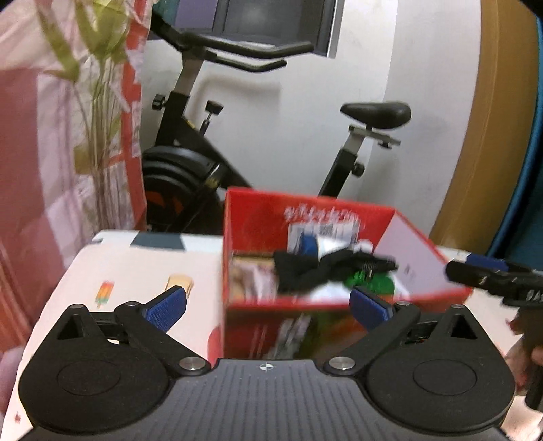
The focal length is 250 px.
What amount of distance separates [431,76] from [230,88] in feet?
2.537

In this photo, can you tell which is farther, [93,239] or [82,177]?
[93,239]

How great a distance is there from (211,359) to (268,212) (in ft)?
0.756

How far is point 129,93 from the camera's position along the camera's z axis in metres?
0.462

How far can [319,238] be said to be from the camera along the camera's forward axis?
0.391 m

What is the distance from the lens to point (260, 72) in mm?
820

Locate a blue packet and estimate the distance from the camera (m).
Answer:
[307,245], 0.377 m

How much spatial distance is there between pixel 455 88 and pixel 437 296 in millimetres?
712

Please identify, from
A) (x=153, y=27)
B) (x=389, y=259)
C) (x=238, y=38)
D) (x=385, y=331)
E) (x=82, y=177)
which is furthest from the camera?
(x=238, y=38)

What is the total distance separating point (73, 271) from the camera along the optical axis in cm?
31.9

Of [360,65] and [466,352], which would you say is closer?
[466,352]

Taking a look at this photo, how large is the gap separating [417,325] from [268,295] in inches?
8.90

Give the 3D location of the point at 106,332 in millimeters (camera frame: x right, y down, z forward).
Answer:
(-62, 41, 77)

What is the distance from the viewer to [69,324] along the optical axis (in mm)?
67

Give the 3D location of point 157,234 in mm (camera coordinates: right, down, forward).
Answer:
(-213, 14, 459)

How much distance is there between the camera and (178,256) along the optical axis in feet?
1.348

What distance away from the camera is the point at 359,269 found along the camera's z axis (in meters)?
0.316

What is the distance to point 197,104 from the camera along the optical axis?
0.918m
